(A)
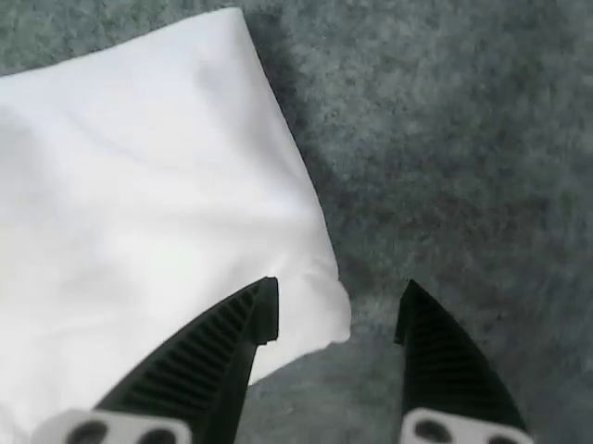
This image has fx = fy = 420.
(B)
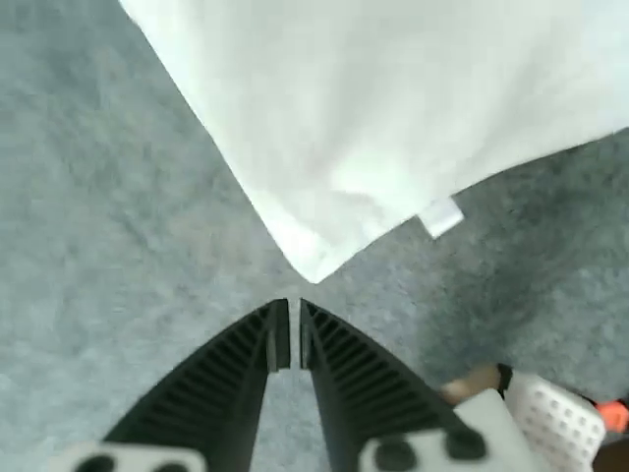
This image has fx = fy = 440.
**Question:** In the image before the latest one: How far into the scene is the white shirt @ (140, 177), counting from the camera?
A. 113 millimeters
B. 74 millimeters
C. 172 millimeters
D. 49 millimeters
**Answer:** C. 172 millimeters

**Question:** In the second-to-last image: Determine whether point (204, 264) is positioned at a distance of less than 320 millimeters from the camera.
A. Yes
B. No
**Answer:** A. Yes

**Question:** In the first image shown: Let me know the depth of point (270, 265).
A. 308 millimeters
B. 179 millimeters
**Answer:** B. 179 millimeters

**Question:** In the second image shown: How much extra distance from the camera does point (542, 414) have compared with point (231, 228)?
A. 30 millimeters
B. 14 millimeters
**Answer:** A. 30 millimeters

